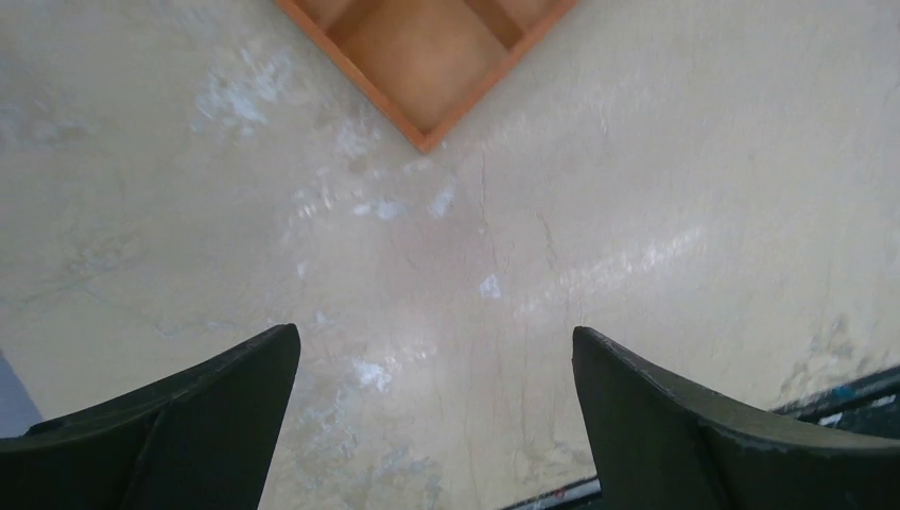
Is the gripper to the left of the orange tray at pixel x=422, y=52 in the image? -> no
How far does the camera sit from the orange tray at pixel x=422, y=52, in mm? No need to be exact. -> 298
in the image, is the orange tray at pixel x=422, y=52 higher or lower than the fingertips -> higher
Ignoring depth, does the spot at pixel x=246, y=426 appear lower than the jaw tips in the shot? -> yes
